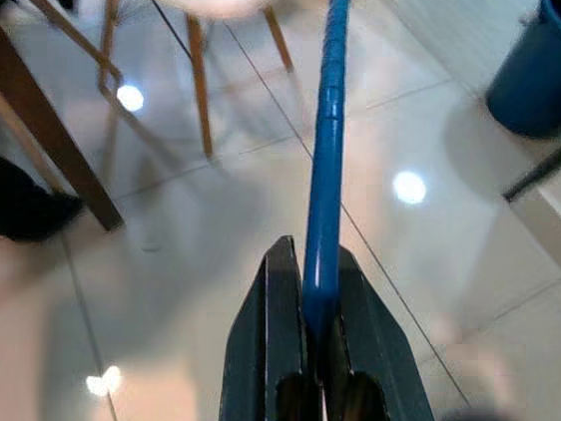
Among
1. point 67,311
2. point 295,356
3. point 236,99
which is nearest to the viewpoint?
point 295,356

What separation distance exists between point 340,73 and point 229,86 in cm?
99.5

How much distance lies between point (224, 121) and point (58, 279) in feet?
1.69

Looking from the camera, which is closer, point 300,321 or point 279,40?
point 300,321

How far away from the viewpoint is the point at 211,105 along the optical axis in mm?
1009

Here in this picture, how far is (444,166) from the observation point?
1.01m

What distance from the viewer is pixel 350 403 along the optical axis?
68 millimetres

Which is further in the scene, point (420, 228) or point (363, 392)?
point (420, 228)

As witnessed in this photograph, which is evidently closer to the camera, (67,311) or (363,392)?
(363,392)

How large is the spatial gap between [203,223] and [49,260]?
1.072ft

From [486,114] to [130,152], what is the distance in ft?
3.10

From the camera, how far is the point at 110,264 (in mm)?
831

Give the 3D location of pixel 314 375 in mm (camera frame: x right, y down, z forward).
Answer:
(6, 29, 73)

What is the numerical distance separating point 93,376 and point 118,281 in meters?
0.18

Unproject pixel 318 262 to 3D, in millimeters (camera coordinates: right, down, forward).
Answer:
(7, 10, 77)

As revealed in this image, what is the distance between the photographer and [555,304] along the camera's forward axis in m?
0.88

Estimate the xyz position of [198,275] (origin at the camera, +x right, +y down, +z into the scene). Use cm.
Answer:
(-17.1, 13.4, 83.1)

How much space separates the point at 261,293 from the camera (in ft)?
0.25

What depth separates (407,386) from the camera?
0.215 feet

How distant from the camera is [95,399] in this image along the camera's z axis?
2.376 ft

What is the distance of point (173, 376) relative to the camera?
74.8 centimetres

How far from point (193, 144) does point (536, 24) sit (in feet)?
2.80

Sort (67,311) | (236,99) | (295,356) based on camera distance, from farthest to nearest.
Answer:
1. (236,99)
2. (67,311)
3. (295,356)
